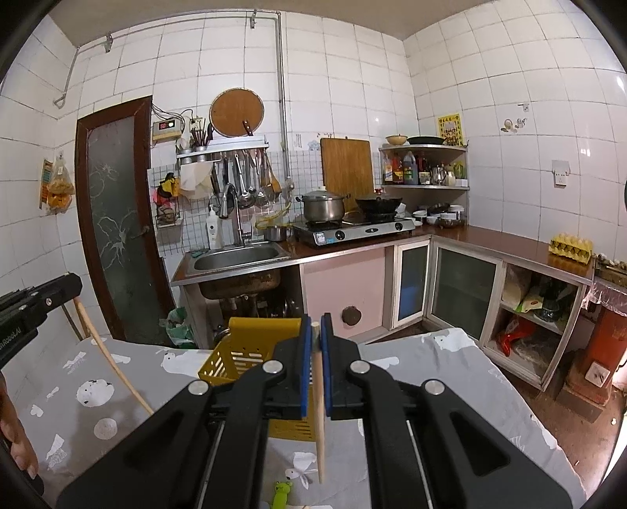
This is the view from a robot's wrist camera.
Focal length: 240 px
How far away from the viewer does pixel 342,245 sit?

roughly 1.27 m

Is pixel 258,70 less than 3 m away from where the picture was taken?

yes

how far between pixel 393,259 and pixel 258,70

roughly 1.59 m

Pixel 116,204 from pixel 187,87, distance?

roughly 0.92 m

